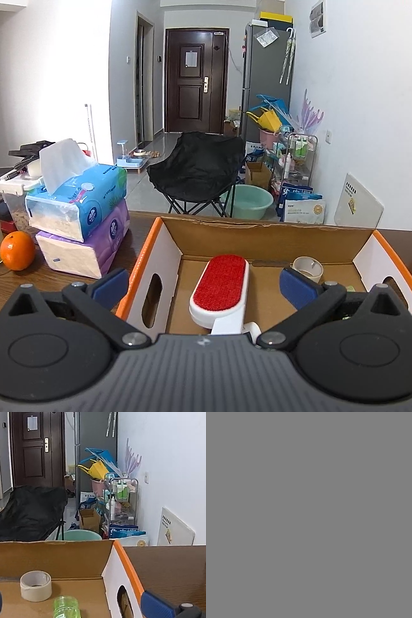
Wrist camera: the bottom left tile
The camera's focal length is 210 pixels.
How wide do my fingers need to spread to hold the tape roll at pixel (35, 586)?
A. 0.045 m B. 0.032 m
A

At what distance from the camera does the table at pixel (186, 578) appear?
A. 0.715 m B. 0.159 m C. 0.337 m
C

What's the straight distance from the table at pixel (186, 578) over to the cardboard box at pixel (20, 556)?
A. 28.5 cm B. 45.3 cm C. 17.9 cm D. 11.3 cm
A

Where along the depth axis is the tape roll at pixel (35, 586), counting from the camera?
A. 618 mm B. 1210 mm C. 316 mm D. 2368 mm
C

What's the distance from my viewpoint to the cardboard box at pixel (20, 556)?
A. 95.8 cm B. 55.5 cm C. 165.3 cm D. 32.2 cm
D

